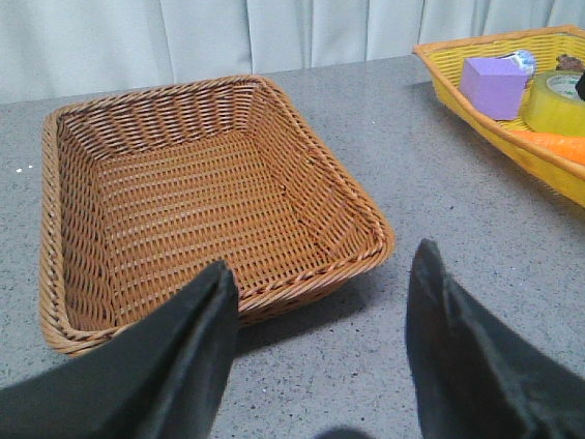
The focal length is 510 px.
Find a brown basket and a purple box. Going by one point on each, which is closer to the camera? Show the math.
Brown basket: at (207, 199), depth ≈ 50.2 cm
Purple box: at (494, 87), depth ≈ 61.3 cm
Compare the depths: 50.2 < 61.3
Answer: brown basket
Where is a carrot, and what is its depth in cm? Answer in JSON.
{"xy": [568, 148], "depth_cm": 53.4}
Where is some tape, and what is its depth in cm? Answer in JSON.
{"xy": [576, 107], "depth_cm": 57.5}
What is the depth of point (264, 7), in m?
0.716
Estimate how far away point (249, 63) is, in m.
0.763
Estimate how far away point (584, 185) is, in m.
0.450
